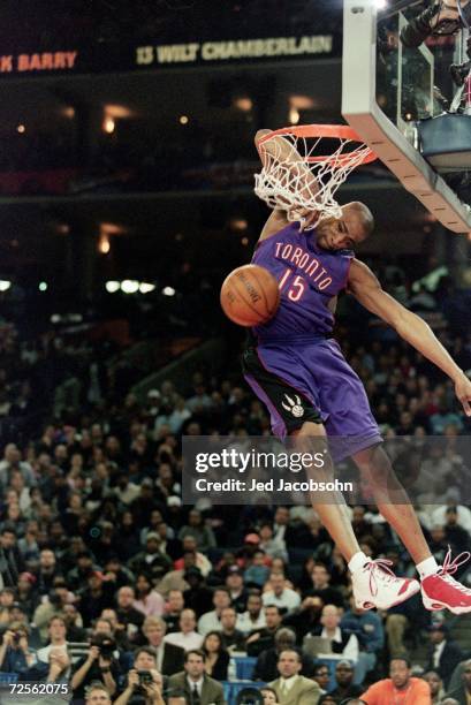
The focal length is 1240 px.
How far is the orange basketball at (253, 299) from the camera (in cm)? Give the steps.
Edges: (249, 264), (249, 328)
True size ≈ 27.8 cm
Apparent size = 328 − 264 = 64 px
Distance from the camera = focal length × true size / apparent size = 1240 × 27.8 / 64 = 538.6 cm
